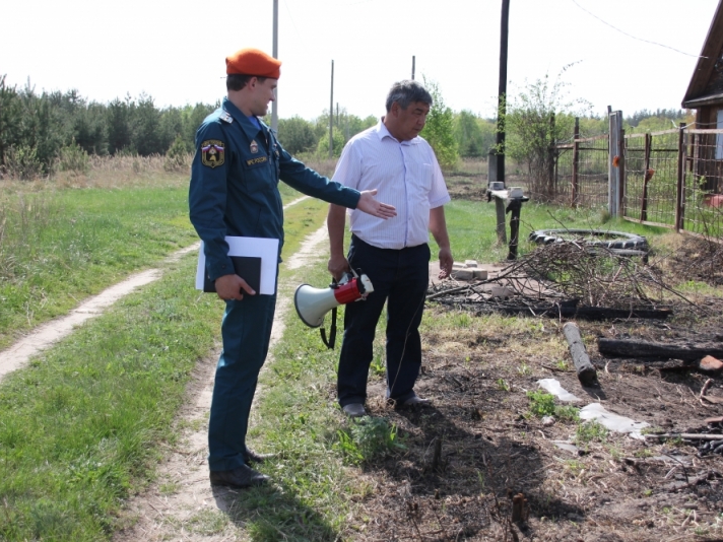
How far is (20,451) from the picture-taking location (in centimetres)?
369

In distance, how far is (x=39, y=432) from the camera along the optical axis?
3958mm

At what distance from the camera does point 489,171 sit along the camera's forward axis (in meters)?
15.7

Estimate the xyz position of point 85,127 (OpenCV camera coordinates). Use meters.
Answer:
(-15.40, -8.03, 39.81)

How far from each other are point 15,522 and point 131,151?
4324 centimetres

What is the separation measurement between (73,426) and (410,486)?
1.97m

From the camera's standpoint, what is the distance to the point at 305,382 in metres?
5.18

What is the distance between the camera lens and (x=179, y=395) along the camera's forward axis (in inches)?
194

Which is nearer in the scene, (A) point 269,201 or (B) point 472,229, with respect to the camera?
(A) point 269,201

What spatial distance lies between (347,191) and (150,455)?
1.81m

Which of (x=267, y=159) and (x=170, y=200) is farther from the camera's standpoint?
(x=170, y=200)

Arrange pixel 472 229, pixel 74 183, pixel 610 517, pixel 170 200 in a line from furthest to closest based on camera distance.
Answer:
pixel 74 183
pixel 170 200
pixel 472 229
pixel 610 517

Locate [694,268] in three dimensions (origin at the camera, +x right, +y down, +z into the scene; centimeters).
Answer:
(449, -3, 954)

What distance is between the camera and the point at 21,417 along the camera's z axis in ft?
13.9

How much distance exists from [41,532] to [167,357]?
2767mm

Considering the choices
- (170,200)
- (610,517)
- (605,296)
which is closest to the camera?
(610,517)

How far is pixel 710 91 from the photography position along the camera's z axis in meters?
20.8

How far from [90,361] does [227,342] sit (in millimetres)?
2485

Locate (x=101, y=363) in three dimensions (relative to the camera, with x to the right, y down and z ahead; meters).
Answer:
(-1.97, 0.70, 5.40)

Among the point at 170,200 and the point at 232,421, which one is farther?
the point at 170,200

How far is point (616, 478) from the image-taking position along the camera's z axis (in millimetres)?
3449

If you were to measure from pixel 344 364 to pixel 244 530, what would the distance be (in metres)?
1.53

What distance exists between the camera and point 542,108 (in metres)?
21.2
